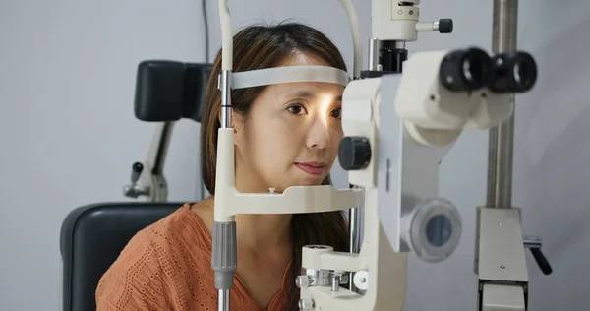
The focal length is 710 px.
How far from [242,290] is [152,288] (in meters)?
0.17

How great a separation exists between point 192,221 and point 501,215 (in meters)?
0.61

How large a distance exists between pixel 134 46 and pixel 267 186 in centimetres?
115

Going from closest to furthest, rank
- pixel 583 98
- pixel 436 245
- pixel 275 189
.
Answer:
1. pixel 436 245
2. pixel 275 189
3. pixel 583 98

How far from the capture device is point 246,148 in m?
1.28

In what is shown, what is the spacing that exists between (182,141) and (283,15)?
1.73 feet

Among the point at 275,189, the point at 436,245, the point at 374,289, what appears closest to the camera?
the point at 436,245

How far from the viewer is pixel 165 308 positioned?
4.14ft

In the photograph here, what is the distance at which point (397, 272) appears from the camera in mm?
898

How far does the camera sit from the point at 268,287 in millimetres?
1388

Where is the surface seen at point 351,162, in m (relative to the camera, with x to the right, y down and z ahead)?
(0.06, 0.01, 0.82)

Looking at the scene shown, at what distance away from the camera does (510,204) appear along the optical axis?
5.07 feet

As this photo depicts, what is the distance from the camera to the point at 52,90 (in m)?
2.24

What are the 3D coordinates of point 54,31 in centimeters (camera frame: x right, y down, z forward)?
(-75, -39, 224)

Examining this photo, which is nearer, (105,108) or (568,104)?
(568,104)

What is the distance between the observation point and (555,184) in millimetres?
1748

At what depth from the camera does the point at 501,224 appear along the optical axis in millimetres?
1416

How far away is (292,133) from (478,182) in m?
0.83

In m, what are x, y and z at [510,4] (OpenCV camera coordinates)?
(0.44, -0.31, 1.46)

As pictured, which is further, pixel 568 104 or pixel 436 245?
pixel 568 104

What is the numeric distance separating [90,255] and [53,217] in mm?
863

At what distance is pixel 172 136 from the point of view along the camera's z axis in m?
2.27

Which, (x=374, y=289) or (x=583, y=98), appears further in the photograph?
(x=583, y=98)
